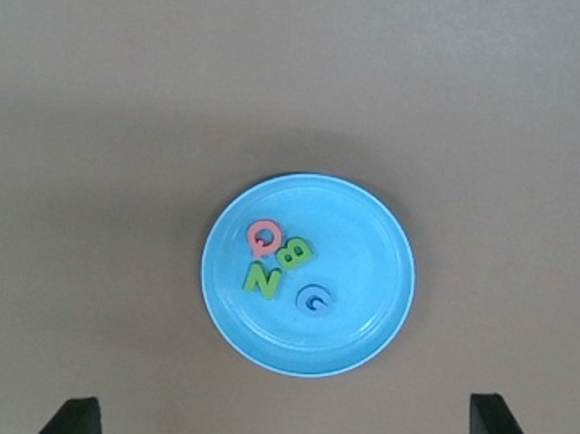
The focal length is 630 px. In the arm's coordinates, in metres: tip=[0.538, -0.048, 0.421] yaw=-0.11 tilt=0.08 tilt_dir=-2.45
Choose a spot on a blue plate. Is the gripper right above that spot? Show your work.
Blue plate: pixel (356, 250)
Where the gripper would land: (336, 164)
Offset right in the picture ≈ 0.018 m
Offset up in the picture ≈ -0.082 m
Picture right, in the arm's axes = (cos(yaw), sin(yaw)) = (cos(-0.11), sin(-0.11)) = (0.994, -0.110)
Picture up, in the arm's axes = (-sin(yaw), cos(yaw)) = (0.110, 0.994)
Move = offset right × picture right + offset up × picture up = 0.018 × (0.994, -0.110) + (-0.082) × (0.110, 0.994) = (0.009, -0.083) m
Goal = tip + move = (0.538, -0.048) + (0.009, -0.083) = (0.547, -0.131) m
Length of the move = √(0.009² + (-0.083)²) = 0.083 m
Lined up (within 0.02 m)? 0.083 ≥ 0.02, so no
